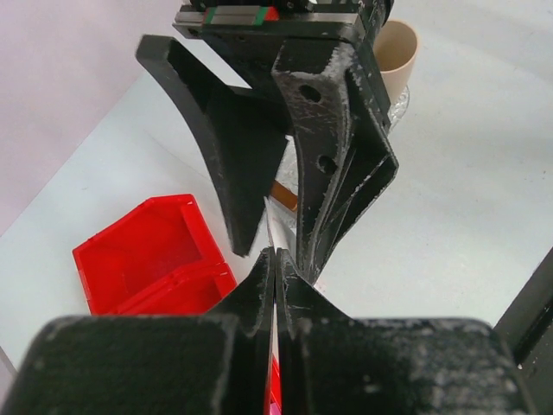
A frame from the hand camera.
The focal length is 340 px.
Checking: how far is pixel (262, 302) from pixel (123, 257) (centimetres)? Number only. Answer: 50.8
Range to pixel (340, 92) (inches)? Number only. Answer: 4.1
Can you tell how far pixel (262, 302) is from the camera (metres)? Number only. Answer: 0.087
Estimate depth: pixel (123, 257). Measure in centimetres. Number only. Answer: 53.1
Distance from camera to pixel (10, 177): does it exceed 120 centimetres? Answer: No.
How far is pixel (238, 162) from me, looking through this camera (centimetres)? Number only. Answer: 17.8
